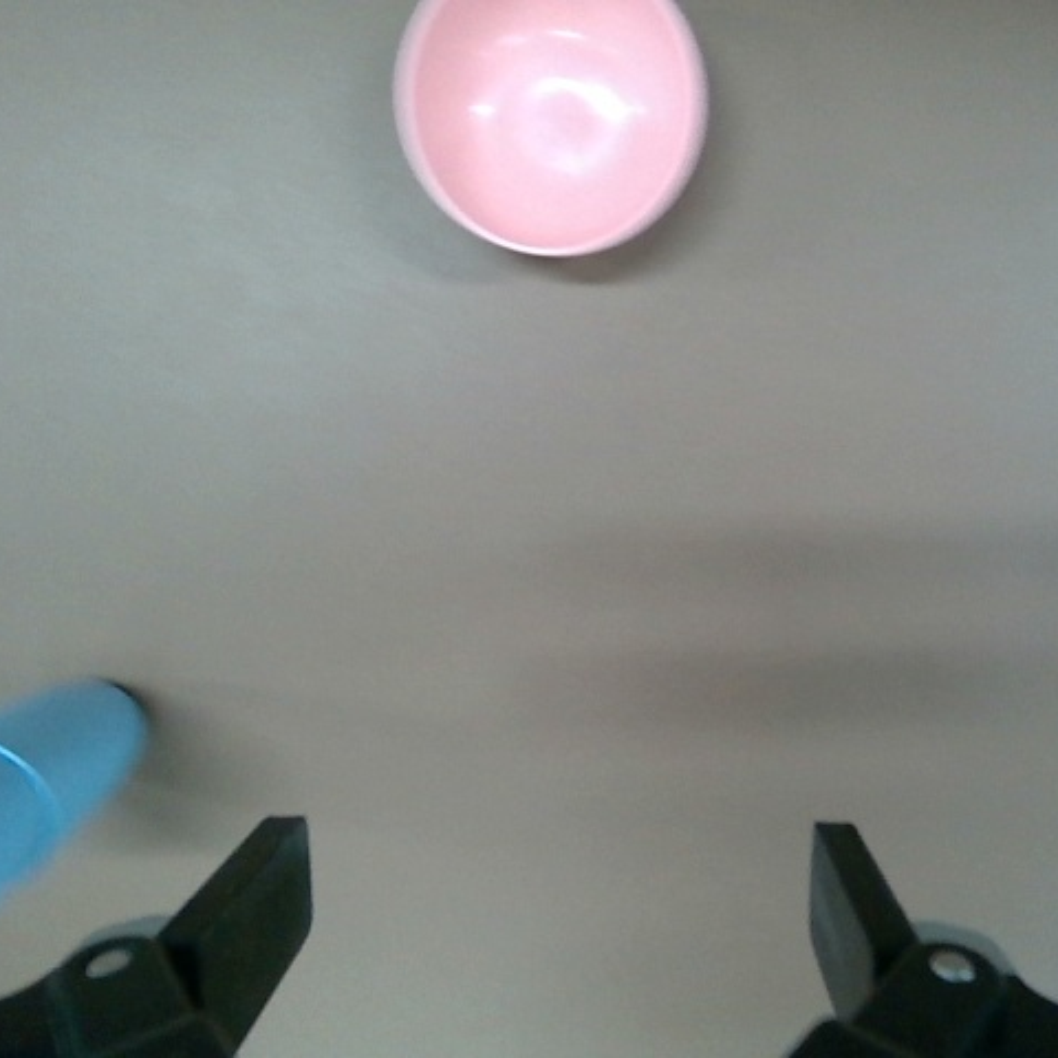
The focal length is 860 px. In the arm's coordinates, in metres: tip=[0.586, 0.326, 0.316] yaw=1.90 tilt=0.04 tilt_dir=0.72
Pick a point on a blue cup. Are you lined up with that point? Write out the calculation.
Blue cup: pixel (9, 781)
Going straight down, the gripper lands at: (591, 552)
Offset right in the image ≈ -0.260 m
Offset up in the image ≈ -0.080 m
Image right, in the arm's axes = (cos(yaw), sin(yaw)) = (cos(1.90), sin(1.90)) = (-0.323, 0.946)
Image up, in the arm's axes = (-sin(yaw), cos(yaw)) = (-0.946, -0.323)
Move = offset right × image right + offset up × image up = -0.260 × (-0.323, 0.946) + (-0.080) × (-0.946, -0.323) = (0.160, -0.220) m
Goal = tip + move = (0.586, 0.326) + (0.160, -0.220) = (0.746, 0.106) m
Length of the move = √(0.160² + (-0.220)²) = 0.272 m
Lined up (within 0.02 m)? 0.272 ≥ 0.02, so no
